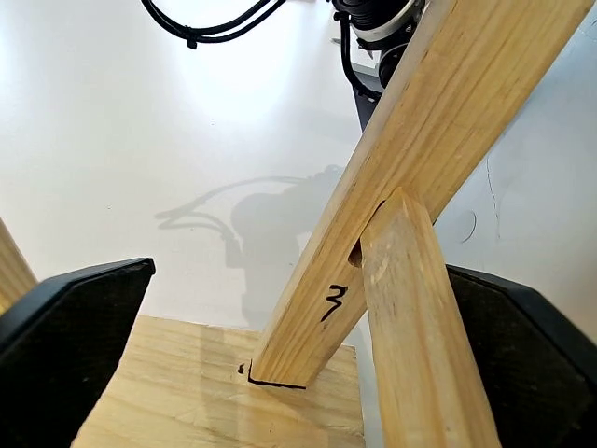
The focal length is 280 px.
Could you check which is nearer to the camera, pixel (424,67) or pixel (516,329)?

Pixel (516,329).

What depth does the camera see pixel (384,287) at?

8.6 cm.

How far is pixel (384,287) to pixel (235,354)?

13.3 cm.

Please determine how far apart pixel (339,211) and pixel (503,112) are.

5.9 cm.

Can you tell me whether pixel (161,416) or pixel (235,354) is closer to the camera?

Pixel (161,416).

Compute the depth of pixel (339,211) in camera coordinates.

10.8 cm.

